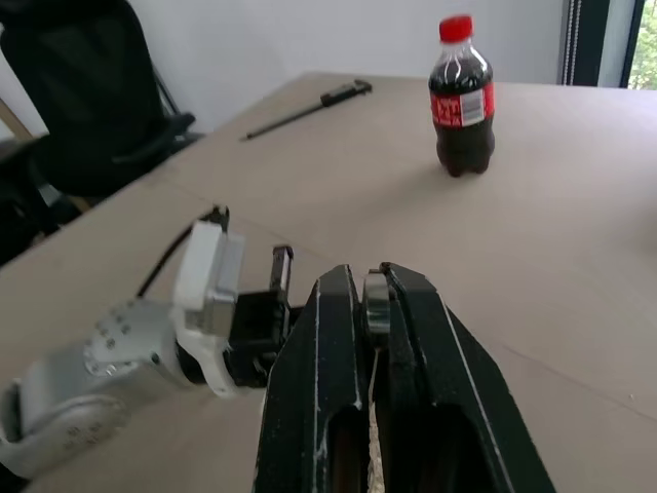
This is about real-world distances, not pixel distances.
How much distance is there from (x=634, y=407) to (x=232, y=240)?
0.240m

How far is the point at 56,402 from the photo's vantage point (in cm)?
22.3

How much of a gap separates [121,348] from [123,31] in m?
0.951

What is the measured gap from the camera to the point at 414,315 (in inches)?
2.77

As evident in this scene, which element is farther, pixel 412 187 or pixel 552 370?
pixel 412 187

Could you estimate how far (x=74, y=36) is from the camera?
939 mm

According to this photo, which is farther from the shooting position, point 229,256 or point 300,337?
point 229,256

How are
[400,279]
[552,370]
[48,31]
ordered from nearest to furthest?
1. [400,279]
2. [552,370]
3. [48,31]

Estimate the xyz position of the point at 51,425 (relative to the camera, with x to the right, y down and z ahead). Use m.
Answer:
(-0.153, 0.100, 0.222)

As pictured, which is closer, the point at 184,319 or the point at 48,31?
the point at 184,319

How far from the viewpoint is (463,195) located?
396mm

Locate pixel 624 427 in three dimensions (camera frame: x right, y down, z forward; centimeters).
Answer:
(16.1, 9.7, 21.7)

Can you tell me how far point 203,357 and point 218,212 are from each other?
0.078 metres

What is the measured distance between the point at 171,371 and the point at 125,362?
1.03 inches

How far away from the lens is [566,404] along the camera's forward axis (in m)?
0.234

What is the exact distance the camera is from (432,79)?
1.222 feet

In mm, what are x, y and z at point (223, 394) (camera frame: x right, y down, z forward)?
(-57, 83, 225)

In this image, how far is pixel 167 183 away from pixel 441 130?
433mm

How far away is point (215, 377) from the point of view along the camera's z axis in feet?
0.700

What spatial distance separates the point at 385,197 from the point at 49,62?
100.4 centimetres

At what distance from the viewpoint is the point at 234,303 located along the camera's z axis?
20.8cm

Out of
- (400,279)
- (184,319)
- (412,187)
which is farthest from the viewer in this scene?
(412,187)

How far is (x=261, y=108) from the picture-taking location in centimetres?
74.0
